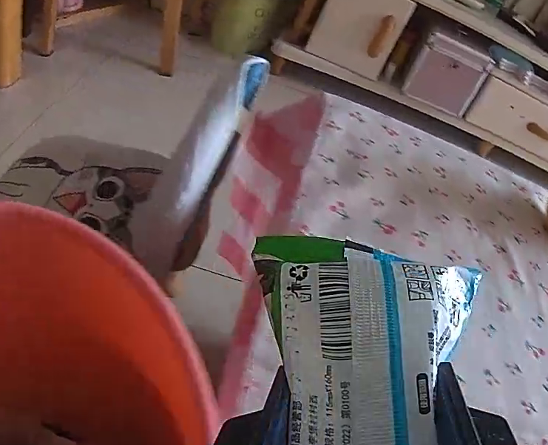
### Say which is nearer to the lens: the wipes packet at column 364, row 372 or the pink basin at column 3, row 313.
The wipes packet is in front.

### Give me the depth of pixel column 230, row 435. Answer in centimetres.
Its depth is about 9.1 cm.

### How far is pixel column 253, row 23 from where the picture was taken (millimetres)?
The camera is 1363 mm from pixel column 253, row 23.

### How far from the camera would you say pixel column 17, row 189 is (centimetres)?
Looks like 50.6 cm.

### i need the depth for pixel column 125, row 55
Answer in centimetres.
Estimated at 130.9 cm.

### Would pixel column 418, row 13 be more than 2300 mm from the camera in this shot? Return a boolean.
False

